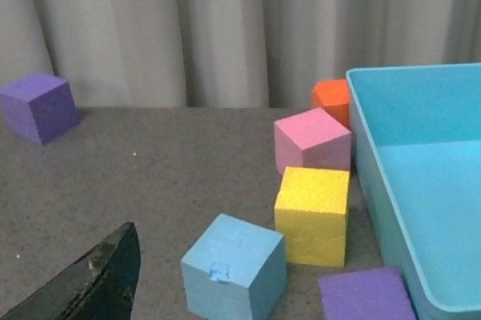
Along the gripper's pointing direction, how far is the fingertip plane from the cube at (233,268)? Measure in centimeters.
Roughly 20.9 cm.
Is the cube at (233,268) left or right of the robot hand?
Left.
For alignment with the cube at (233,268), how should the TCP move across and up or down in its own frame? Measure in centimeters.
6.1 cm to the left, then 22.4 cm down.
